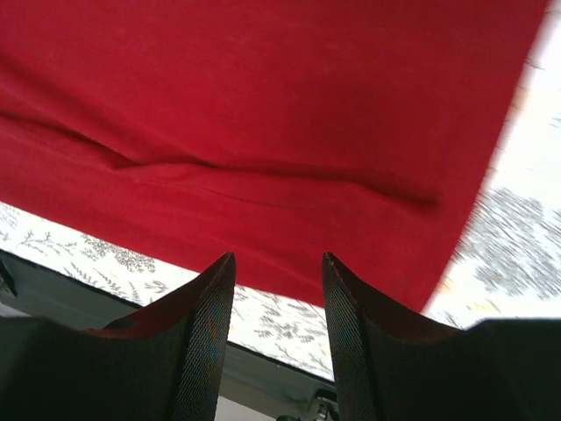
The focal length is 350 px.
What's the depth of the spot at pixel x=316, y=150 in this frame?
Depth: 18.7 cm.
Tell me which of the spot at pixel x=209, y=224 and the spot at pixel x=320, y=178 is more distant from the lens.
The spot at pixel x=209, y=224, I'd say.
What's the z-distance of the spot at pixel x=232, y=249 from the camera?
Roughly 25.2 cm from the viewpoint.
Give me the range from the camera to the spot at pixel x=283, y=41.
About 16.1 cm from the camera.
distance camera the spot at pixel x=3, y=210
It's 34.2 cm away.
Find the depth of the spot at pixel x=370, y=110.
The camera is 16.6 cm from the spot at pixel x=370, y=110.
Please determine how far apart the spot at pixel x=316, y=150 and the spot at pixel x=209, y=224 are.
Roughly 10.2 cm.
